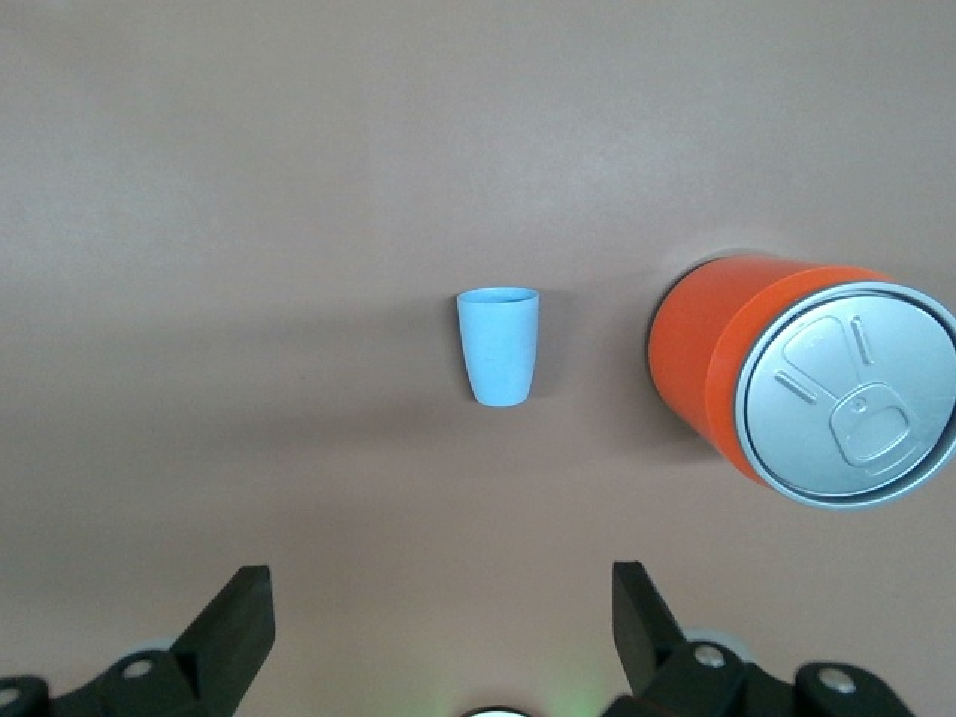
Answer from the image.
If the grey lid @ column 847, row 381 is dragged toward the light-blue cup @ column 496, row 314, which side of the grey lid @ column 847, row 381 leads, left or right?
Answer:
left
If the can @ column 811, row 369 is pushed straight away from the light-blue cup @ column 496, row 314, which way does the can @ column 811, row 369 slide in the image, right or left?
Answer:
right
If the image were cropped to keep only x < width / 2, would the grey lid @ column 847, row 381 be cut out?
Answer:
yes
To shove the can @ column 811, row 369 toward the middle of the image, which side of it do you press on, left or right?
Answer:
right
